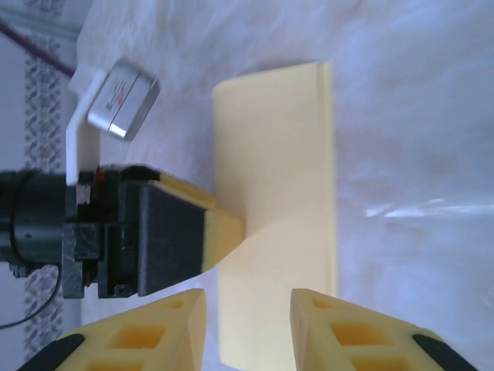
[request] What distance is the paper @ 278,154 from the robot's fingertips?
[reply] roughly 0.127m
